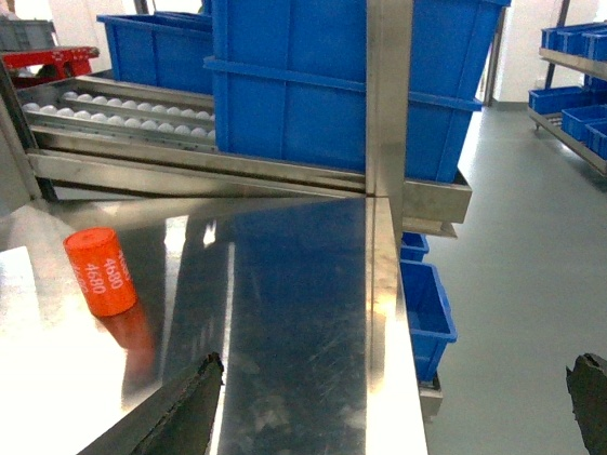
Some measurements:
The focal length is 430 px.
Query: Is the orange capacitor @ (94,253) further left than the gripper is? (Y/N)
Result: Y
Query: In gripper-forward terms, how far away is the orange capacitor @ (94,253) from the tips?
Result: 29.4 centimetres
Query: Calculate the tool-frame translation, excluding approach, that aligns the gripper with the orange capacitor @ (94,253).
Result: left 26.8 centimetres, down 13.0 centimetres
